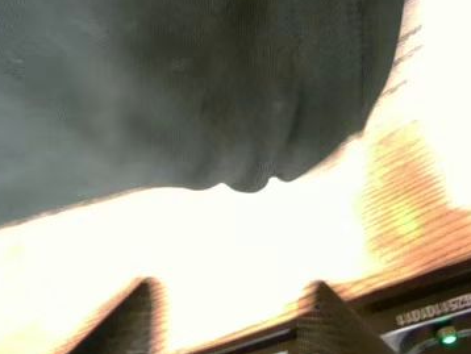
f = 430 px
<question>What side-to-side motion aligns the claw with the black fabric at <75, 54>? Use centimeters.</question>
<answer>left by 5.6 centimeters</answer>
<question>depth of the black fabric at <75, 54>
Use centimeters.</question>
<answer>15.2 centimeters</answer>
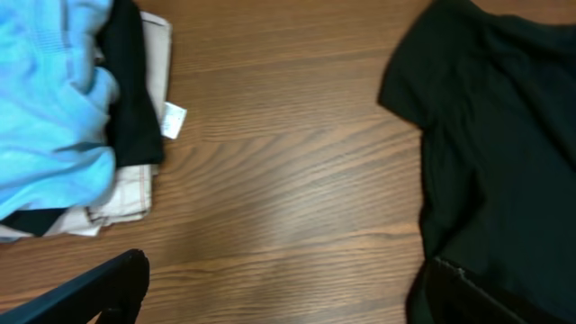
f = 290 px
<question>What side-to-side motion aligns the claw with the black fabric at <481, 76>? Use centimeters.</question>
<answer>right by 23.4 centimeters</answer>
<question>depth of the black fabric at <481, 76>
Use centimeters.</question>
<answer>35.2 centimeters</answer>
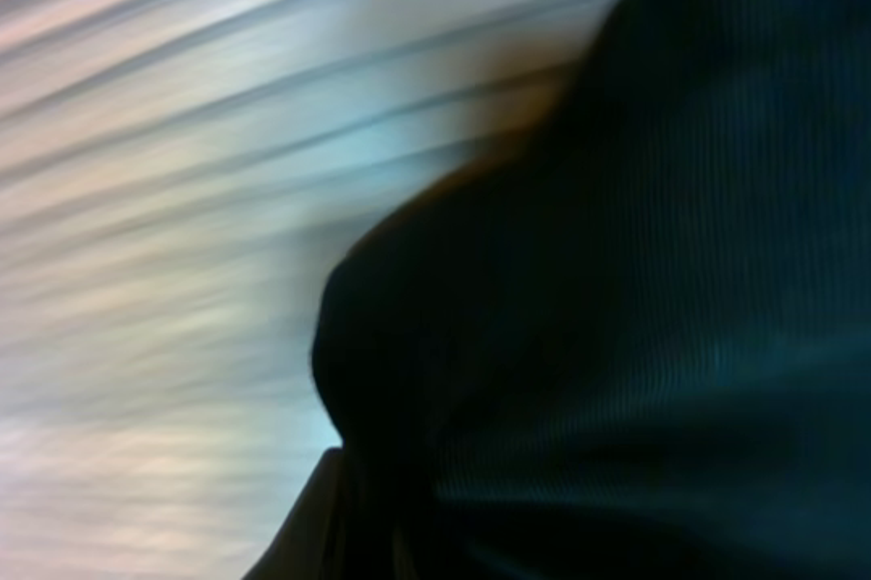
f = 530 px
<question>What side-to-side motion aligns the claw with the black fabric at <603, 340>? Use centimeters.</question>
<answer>right by 4.6 centimeters</answer>
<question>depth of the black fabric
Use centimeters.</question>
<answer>10.1 centimeters</answer>
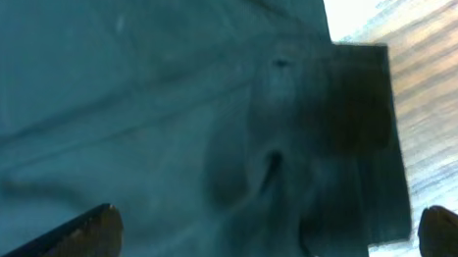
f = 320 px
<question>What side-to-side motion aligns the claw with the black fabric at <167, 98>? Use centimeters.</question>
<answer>left by 5.7 centimeters</answer>
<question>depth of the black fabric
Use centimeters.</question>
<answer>17.4 centimeters</answer>
